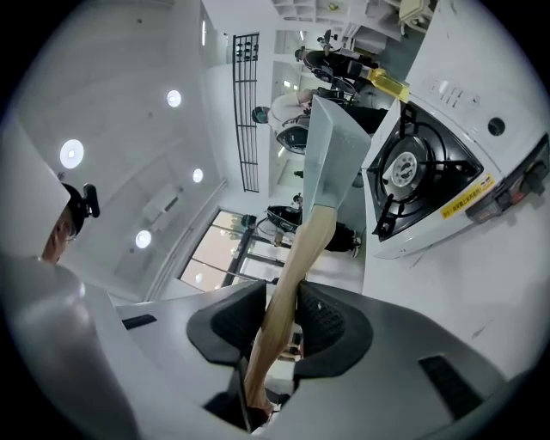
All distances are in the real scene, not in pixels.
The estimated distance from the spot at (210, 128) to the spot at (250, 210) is 3.50 m.
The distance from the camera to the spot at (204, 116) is 3.61 m.
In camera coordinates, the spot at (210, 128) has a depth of 3.88 m.
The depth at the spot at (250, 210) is 5.11 m.
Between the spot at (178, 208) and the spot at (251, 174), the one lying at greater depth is the spot at (251, 174).
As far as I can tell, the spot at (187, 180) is 4.03 m from the camera.
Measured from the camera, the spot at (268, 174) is 4.92 m away.
